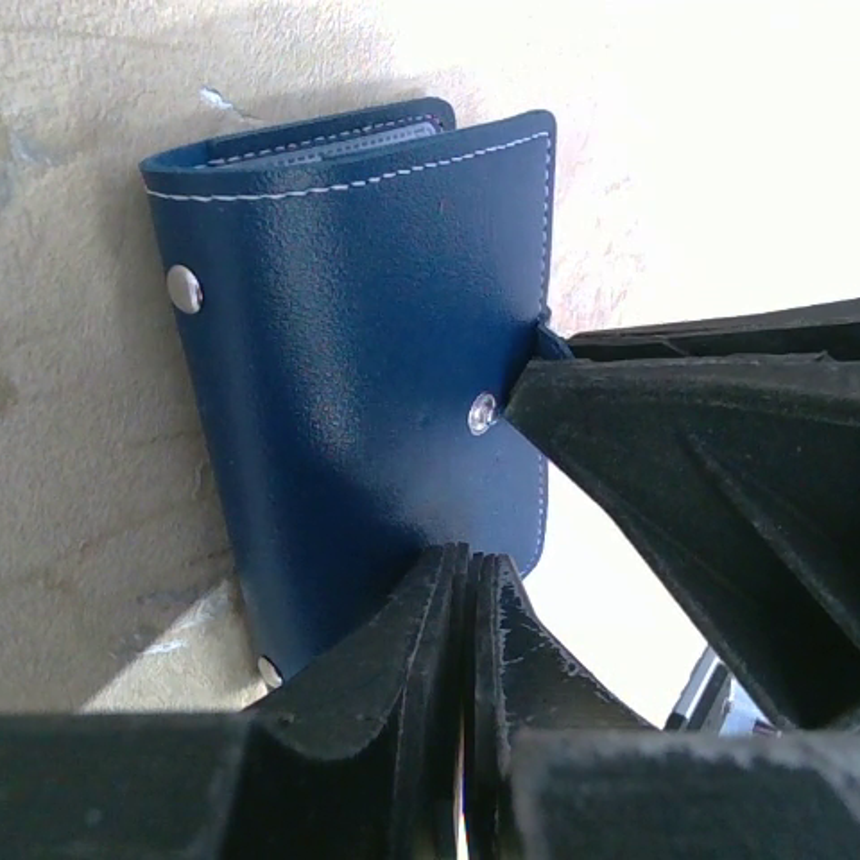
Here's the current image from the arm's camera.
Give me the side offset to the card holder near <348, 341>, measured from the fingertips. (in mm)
Left: 17 millimeters.
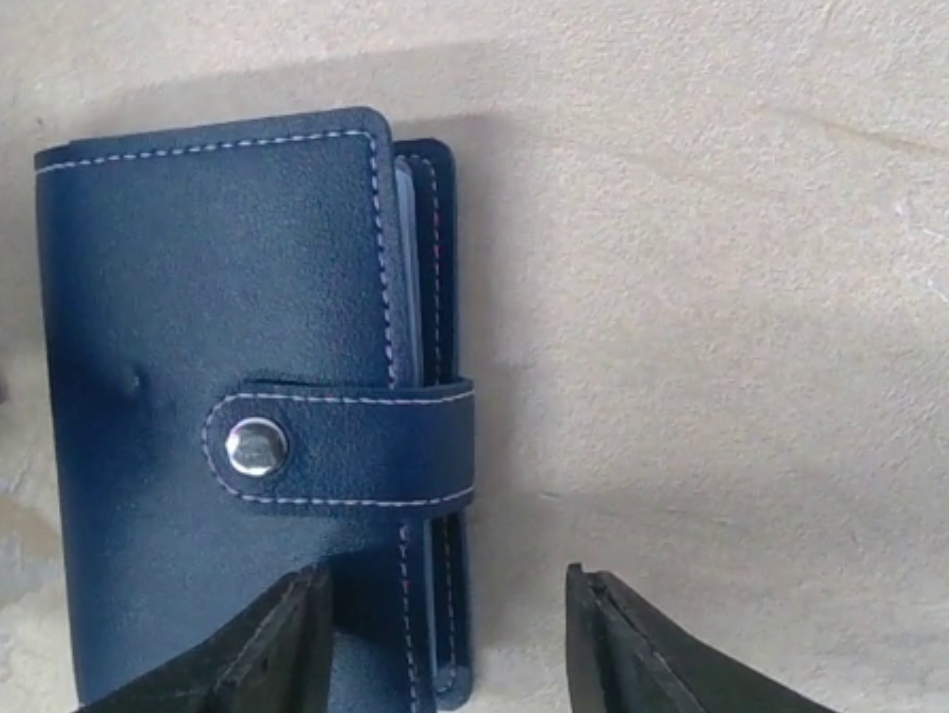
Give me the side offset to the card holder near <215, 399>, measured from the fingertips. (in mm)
Left: 38 millimeters.
